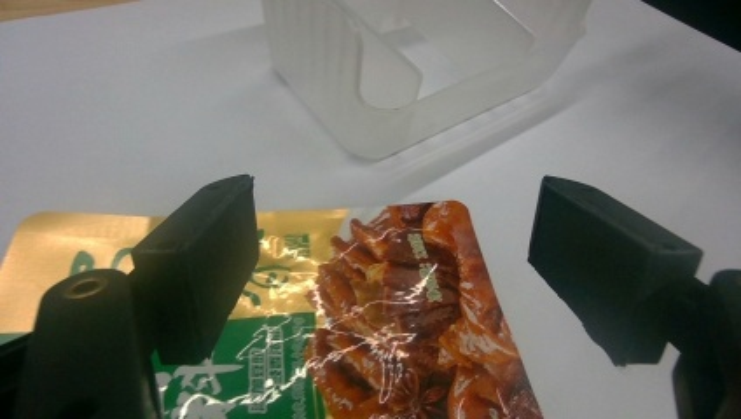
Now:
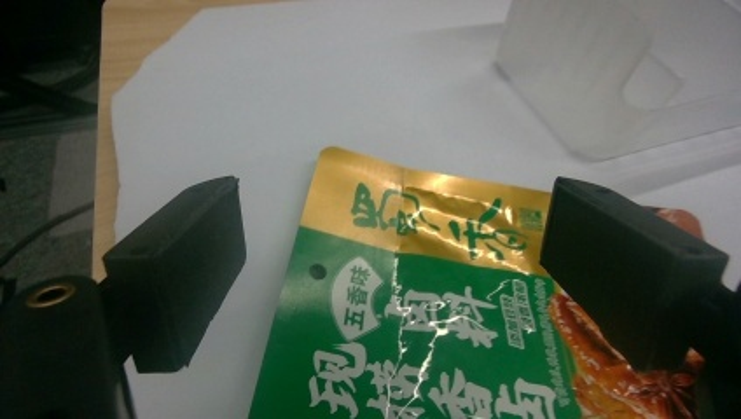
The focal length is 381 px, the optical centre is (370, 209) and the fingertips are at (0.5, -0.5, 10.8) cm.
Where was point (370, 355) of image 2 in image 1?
out of view
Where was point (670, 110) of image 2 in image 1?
[423, 102]
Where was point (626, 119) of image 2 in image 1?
[377, 120]
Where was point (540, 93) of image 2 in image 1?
[311, 98]
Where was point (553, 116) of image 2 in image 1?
[326, 121]
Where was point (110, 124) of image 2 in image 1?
out of view
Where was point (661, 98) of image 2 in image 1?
[408, 93]
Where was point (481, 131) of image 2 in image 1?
[252, 151]
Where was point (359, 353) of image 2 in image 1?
out of view
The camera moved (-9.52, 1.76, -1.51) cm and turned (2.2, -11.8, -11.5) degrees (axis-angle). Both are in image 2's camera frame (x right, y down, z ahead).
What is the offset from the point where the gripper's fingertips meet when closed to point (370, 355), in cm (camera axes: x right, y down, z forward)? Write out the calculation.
Match in image 1: out of view, so can't triangulate
Depth by eye: about 16.1 cm
Right of the camera = (x - centre x) * depth / focal length = (370 - 370) * 16.1 / 381 = 0.0 cm
Down from the camera = (y - centre y) * depth / focal length = (355 - 209) * 16.1 / 381 = 6.2 cm
From the fingertips = (right, down, depth) - fingertips = (0.0, 6.2, 16.1) - (0.5, -0.5, 10.8) = (-0.5, 6.7, 5.3) cm
Would closing now pinch that exact spot? no
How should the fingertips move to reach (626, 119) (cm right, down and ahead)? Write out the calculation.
Match in image 1: (377, 120)
Lens distortion: small
Corrected for the turn = (377, 120) rotated by (-2.2, 11.8, 11.5) degrees = (473, 144)
Parallax in x = 473 - 626 = -153 px
Pixels from centre = 473 - 370 = 103 px
Depth = (focal length * move right - pixels from centre * move ahead) / parallax = (381 * (-9.52) - 103 * (-1.51)) / (-153) = (-3627.12 - (-155.53)) / (-153) = -3471.59 / (-153) = 22.7 cm
Right of the camera: about 15.4 cm
Down from the camera: about -5.5 cm
From the fingertips = (right, down, depth) - fingertips = (15.4, -5.5, 22.7) - (0.5, -0.5, 10.8) = (14.9, -5.0, 11.9) cm
Would closing now pinch that exact spot? no
